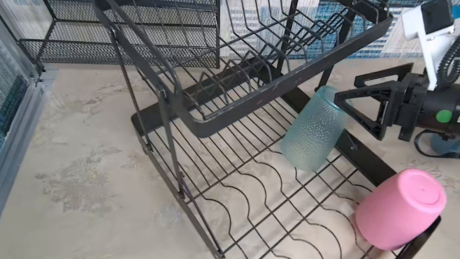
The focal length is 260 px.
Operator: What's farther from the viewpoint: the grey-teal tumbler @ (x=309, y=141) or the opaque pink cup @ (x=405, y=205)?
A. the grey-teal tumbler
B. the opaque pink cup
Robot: A
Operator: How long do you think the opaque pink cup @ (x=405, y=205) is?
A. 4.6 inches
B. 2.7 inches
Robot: A
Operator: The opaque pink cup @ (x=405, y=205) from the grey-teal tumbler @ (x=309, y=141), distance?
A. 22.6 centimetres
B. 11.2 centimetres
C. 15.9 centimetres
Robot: C
